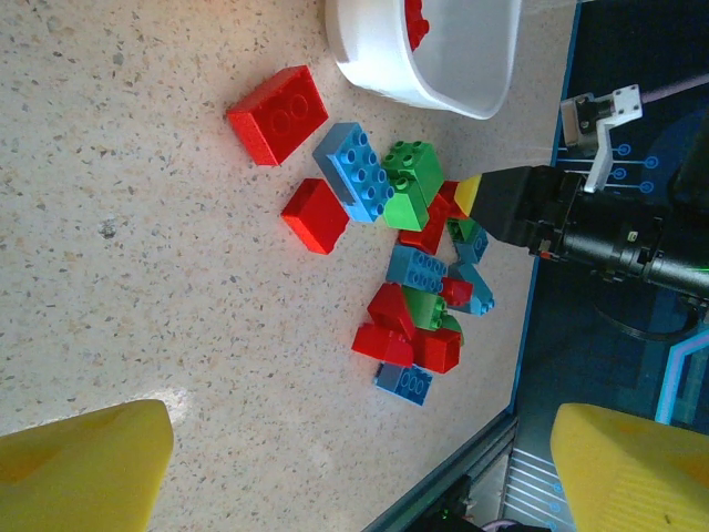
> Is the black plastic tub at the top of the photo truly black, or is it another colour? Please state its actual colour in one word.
White
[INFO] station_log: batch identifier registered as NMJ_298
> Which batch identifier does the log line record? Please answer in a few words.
Batch identifier NMJ_298
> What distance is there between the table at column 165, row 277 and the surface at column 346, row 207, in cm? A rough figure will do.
14 cm
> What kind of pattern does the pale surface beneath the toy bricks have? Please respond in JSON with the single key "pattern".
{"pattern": "speckled"}
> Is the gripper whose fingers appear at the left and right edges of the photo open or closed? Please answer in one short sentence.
The gripper is open.
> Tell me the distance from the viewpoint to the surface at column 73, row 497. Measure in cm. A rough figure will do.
6 cm
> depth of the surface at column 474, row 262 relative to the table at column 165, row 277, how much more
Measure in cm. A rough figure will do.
24 cm
